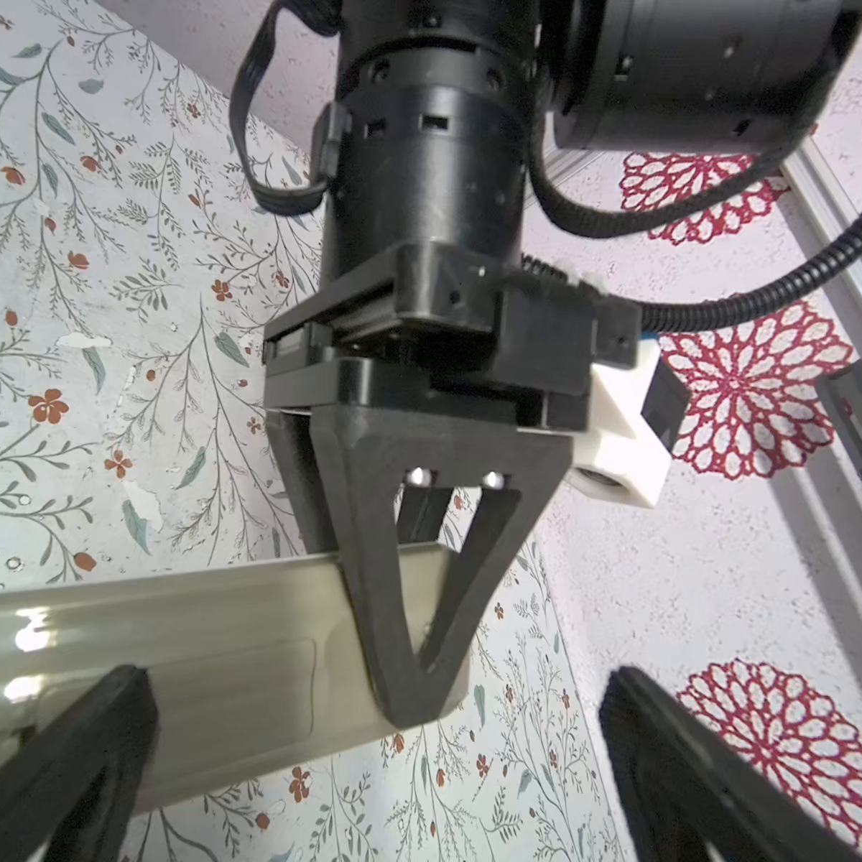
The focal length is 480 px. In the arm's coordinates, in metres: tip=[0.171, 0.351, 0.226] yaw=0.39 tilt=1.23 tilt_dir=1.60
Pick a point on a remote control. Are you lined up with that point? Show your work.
Remote control: pixel (173, 672)
Going straight down, the gripper lands at: (277, 709)
Error right in the picture: about -0.025 m
Error up in the picture: about 0.004 m
Picture right, in the arm's axes = (cos(yaw), sin(yaw)) = (cos(0.39), sin(0.39)) = (0.925, 0.380)
Picture up, in the arm's axes = (-sin(yaw), cos(yaw)) = (-0.380, 0.925)
Move = error right * picture right + error up * picture up = -0.025 * (0.925, 0.380) + 0.004 * (-0.380, 0.925) = (-0.025, -0.006) m
Goal = tip + move = (0.171, 0.351) + (-0.025, -0.006) = (0.146, 0.345) m
Length of the move = sqrt((-0.025)^2 + (-0.006)^2) = 0.026 m
Lined up (within 0.02 m)? 0.026 >= 0.02, so no
